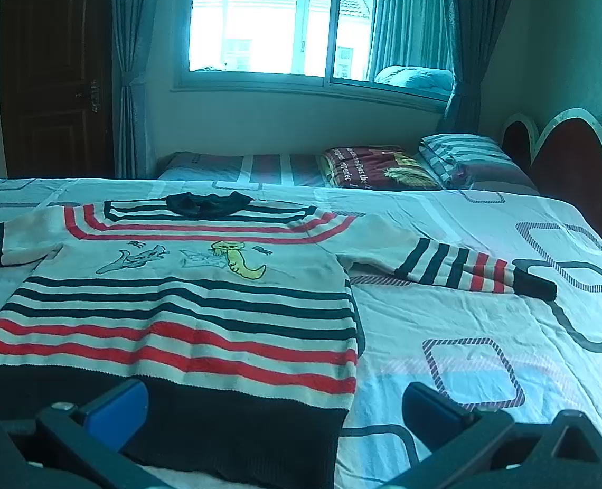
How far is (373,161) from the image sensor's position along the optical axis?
1.795 m

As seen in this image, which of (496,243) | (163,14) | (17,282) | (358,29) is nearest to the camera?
(17,282)

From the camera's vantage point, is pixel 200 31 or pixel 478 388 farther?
pixel 200 31

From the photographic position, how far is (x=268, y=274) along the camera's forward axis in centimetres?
52.2

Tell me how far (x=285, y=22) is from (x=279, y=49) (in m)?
0.176

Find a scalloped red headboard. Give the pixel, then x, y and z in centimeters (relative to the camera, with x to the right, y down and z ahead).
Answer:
(593,181), at (134.6, -33.7, 142.9)

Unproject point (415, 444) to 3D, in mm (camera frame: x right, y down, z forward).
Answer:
(104, 174, 305)

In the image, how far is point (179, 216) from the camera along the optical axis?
2.217ft

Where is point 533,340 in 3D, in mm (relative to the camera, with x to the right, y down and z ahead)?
(314, 118, 450)

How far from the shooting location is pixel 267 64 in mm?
2152

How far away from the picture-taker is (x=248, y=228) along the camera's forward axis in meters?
0.649

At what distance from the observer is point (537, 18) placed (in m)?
1.790

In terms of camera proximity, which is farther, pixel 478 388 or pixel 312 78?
pixel 312 78

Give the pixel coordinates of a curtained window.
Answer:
[313, 12]

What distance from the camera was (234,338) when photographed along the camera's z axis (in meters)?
0.401

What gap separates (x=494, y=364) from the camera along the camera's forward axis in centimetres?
41.1

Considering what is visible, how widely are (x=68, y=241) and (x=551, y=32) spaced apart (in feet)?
8.166

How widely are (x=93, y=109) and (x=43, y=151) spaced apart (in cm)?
43.7

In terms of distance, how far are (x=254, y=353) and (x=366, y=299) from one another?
0.588 ft
